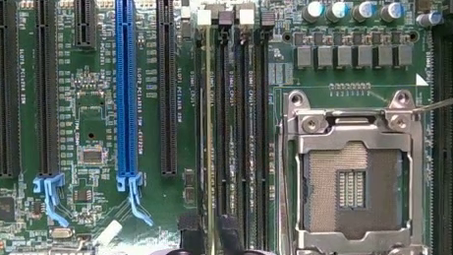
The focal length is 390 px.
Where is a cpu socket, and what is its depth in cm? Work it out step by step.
Position in the image: (350, 189)
Opposite edges: (295, 189), (423, 184)
Size in pixels = sqrt((423 - 295)^2 + (189 - 184)^2) = 128 px
True size: about 6.9 cm
Depth = focal length * true size / size in pixels = 390 * 6.9 / 128 = 21.0 cm
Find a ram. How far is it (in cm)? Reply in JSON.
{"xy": [206, 124], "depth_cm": 19.8}
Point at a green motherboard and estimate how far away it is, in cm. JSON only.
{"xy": [97, 134], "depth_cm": 20.1}
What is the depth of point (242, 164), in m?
0.200
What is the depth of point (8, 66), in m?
0.197
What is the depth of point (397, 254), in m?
0.198
